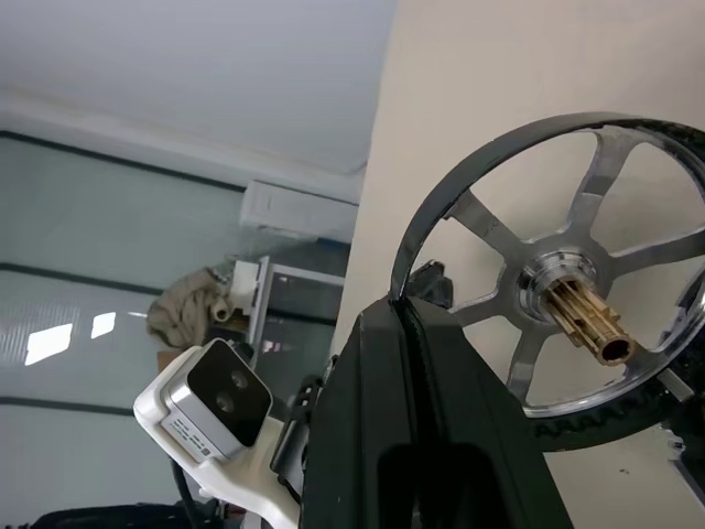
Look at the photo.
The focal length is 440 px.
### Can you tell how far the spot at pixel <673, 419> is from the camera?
about 0.102 meters

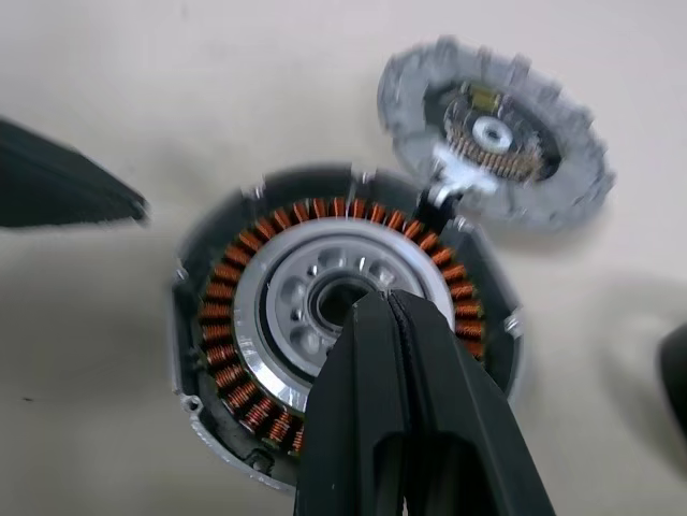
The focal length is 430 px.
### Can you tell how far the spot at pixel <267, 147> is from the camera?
about 0.168 meters

